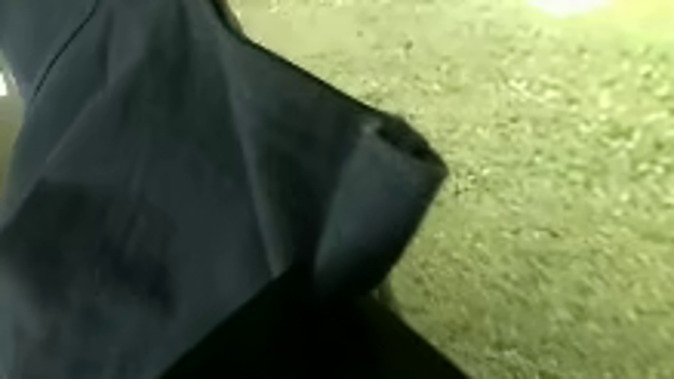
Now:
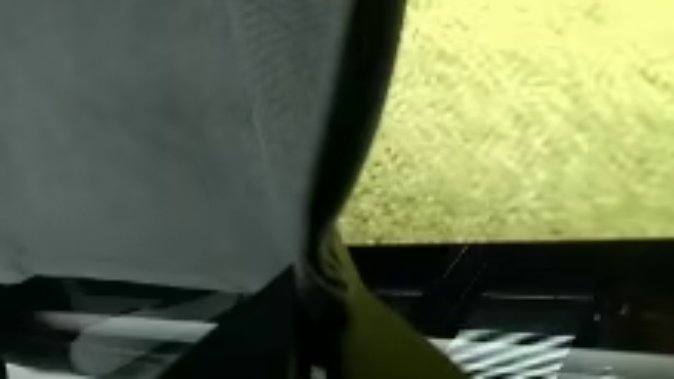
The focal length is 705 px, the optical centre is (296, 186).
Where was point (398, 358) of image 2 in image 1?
on the gripper
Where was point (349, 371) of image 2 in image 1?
on the gripper
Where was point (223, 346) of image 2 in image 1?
on the gripper
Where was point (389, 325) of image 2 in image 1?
on the gripper
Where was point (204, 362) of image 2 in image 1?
on the gripper
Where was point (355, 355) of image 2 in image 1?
on the gripper
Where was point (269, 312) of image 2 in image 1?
on the gripper
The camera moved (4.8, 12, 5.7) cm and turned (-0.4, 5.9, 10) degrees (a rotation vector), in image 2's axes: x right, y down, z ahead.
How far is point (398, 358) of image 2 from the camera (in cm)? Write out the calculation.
Match in image 1: it moves with the camera, so can't triangulate
Depth by eye ≈ 11.3 cm
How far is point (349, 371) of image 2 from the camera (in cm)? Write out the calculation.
Match in image 1: it moves with the camera, so can't triangulate
Depth by eye ≈ 12.1 cm
